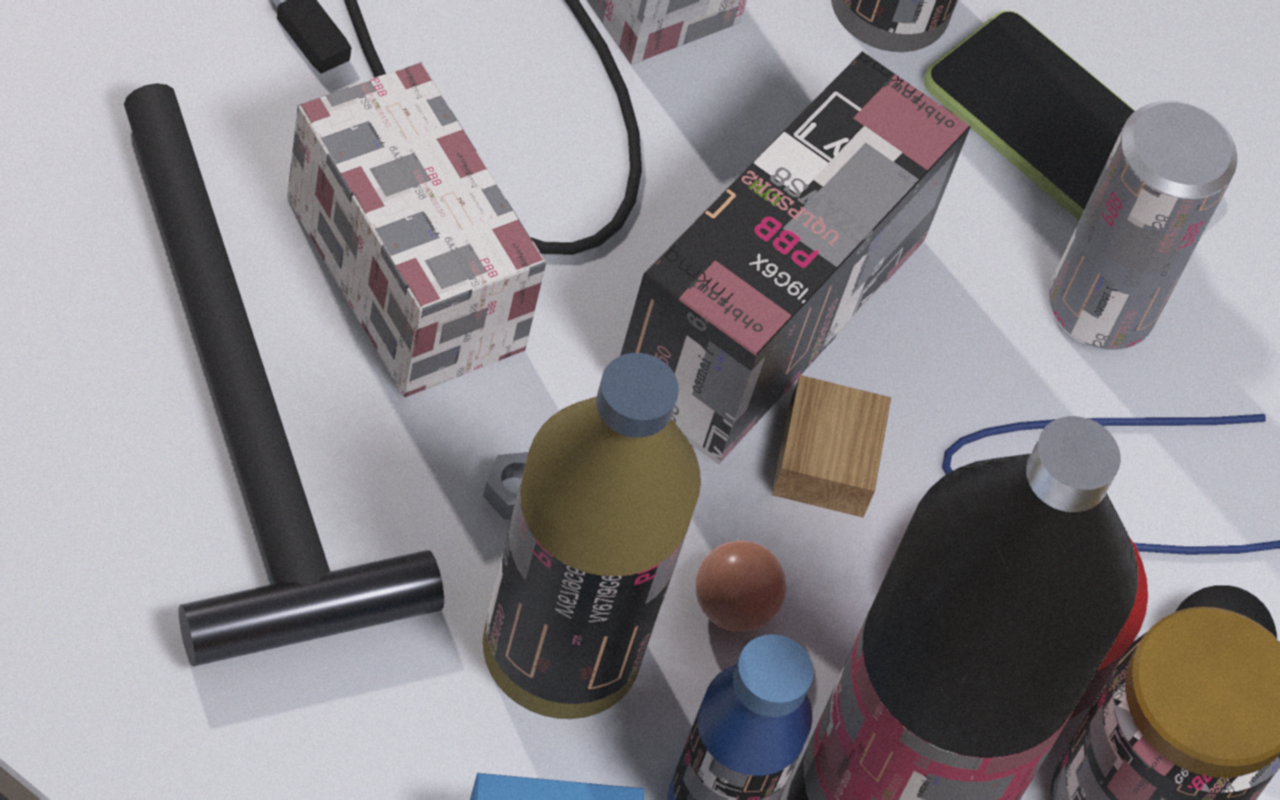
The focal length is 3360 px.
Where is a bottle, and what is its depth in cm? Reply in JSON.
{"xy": [749, 726], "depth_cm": 133.5}
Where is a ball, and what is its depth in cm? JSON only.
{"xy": [740, 586], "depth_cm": 144.5}
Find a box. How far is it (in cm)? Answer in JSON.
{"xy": [414, 228], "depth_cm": 147.1}
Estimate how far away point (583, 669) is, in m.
1.401
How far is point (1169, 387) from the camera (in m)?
1.581
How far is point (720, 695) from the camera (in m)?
1.344
